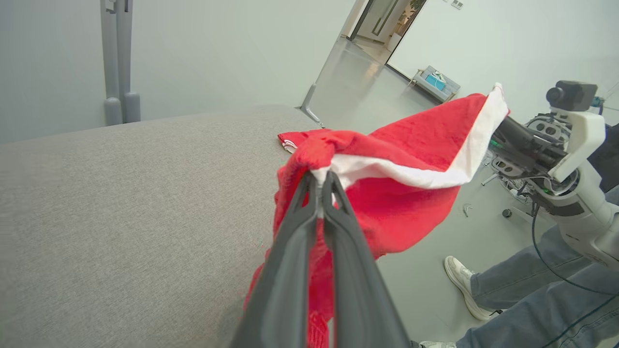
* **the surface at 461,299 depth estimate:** 934 mm
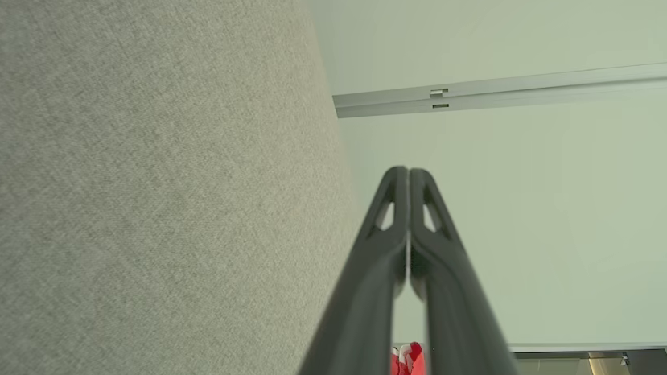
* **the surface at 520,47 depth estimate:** 639 mm
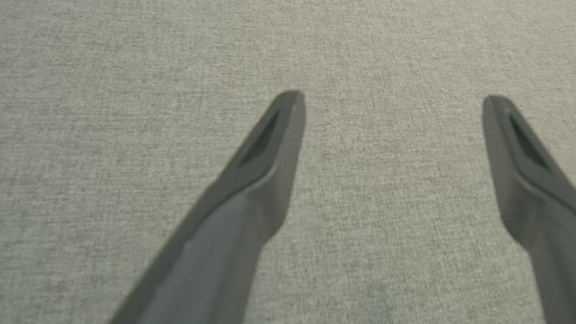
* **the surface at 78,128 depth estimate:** 177 mm
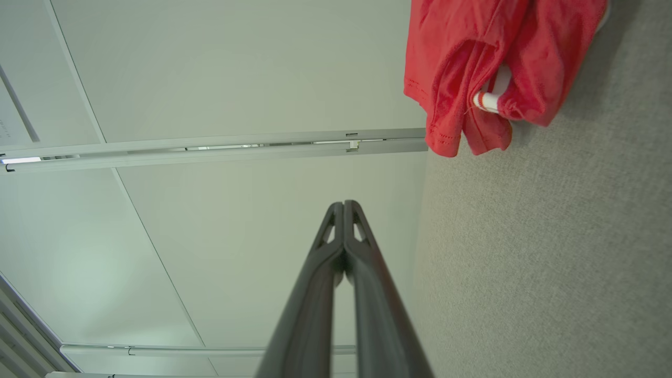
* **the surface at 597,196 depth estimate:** 122 mm
